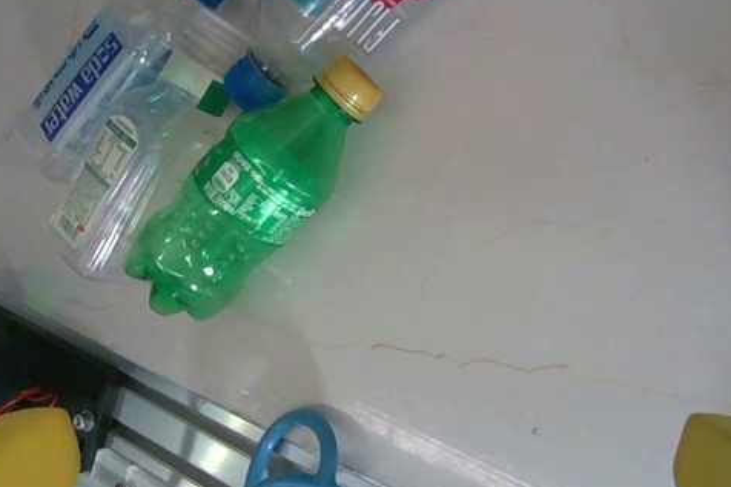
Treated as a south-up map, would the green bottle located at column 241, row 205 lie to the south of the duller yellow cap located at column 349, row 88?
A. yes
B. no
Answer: B
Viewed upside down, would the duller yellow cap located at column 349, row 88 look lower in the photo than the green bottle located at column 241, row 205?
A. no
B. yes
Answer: B
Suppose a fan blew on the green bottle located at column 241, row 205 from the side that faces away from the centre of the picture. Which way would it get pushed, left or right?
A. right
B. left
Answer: A
